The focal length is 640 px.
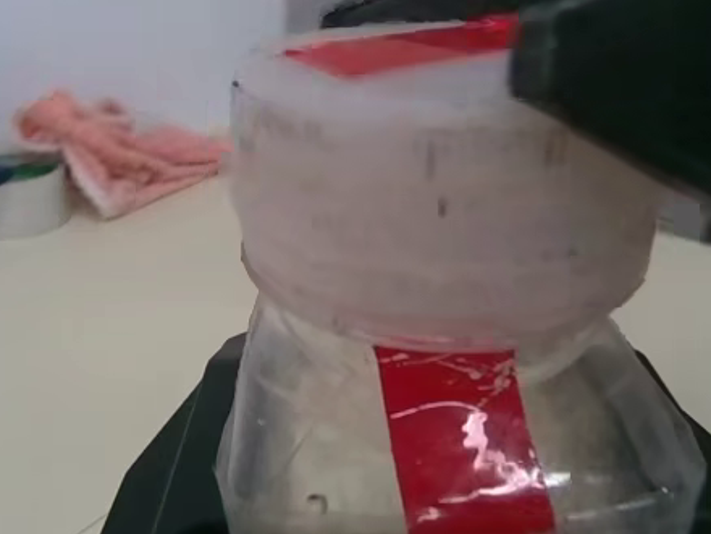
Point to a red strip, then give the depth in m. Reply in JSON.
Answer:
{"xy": [474, 508], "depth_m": 0.053}

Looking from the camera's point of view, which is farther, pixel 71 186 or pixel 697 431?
pixel 71 186

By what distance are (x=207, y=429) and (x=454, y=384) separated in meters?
0.027

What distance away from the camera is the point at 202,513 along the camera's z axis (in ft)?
0.192

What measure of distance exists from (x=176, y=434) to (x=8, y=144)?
2.004ft

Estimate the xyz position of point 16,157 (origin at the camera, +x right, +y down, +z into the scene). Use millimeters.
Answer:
(-270, -87, 509)

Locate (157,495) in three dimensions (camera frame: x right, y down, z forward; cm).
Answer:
(-1.9, 2.2, 6.1)

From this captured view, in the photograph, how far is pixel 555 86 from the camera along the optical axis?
0.195 feet

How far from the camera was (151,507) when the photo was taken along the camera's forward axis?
6.0cm

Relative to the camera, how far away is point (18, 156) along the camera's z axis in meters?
0.513

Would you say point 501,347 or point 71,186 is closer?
point 501,347

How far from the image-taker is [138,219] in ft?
1.810

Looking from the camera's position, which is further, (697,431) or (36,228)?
(36,228)

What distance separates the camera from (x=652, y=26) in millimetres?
59

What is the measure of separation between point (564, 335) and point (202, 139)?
0.635 metres

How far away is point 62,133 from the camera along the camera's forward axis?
52.1cm

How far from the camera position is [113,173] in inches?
21.98
